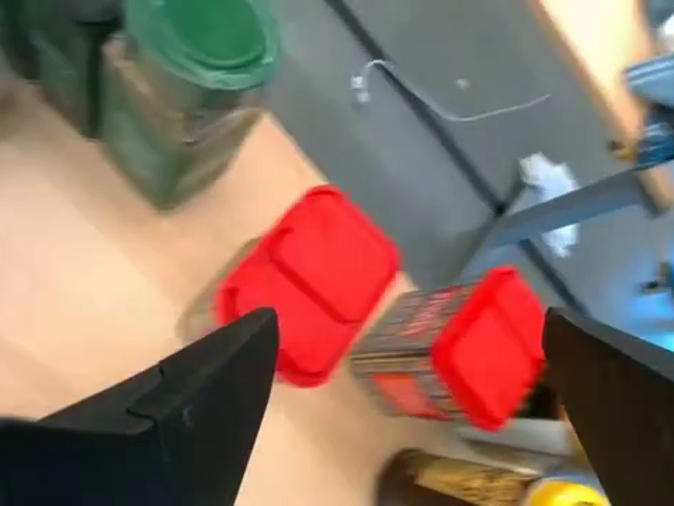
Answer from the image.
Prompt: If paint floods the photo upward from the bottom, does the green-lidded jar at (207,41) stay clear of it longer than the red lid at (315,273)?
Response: yes

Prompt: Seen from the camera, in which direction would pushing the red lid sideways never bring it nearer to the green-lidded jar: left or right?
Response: right

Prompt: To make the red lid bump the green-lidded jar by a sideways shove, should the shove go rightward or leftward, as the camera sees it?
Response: leftward

